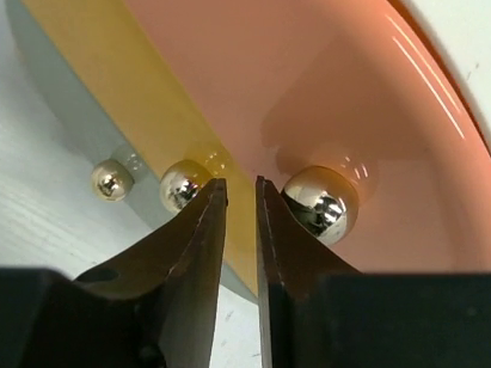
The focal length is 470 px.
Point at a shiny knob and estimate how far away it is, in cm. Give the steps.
Pixel: (321, 197)
Opposite edges: (296, 174), (350, 228)
Span in pixels = sqrt((350 - 296)**2 + (228 - 174)**2) = 76 px
Actual span ~ 2.2 cm
Depth = focal length * actual span / span in pixels = 470 * 2.2 / 76 = 13.6 cm
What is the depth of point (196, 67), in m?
0.14
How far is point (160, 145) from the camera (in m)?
0.20
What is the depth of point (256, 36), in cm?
12.2
